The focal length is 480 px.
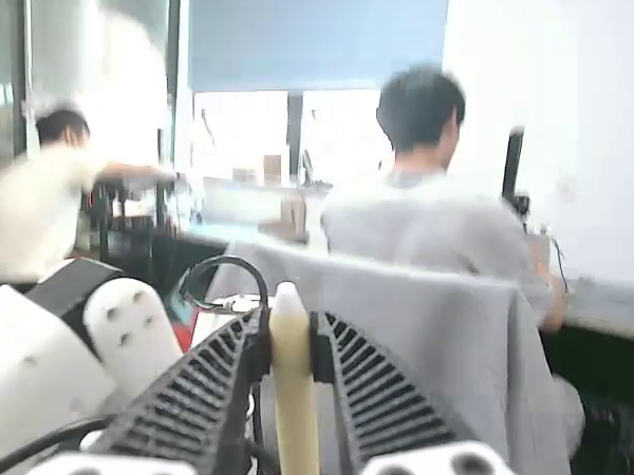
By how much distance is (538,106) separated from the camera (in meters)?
2.172

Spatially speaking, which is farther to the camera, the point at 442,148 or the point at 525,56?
the point at 525,56

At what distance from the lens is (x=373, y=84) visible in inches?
105.22

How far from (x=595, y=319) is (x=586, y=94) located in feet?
3.631

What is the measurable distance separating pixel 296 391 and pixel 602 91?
7.686 ft

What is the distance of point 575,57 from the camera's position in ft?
6.785

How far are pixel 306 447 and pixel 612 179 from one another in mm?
2278

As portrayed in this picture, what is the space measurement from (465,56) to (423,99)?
158.1cm

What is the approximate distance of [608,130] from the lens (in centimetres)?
201.1

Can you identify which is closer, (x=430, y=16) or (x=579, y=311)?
(x=579, y=311)

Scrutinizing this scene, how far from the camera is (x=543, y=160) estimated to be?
2.172m

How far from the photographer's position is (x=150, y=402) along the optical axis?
9.2 centimetres

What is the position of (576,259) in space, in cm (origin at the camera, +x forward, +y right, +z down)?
(210.8, 116.4, 9.7)

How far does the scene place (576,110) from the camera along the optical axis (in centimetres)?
207.8

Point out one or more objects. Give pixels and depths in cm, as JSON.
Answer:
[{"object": "cream pen", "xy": [291, 380], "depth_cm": 13.4}]

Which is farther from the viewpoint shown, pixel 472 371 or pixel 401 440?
pixel 472 371

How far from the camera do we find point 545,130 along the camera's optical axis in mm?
2160

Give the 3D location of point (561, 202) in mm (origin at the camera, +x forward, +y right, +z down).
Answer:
(2138, 1111, -161)
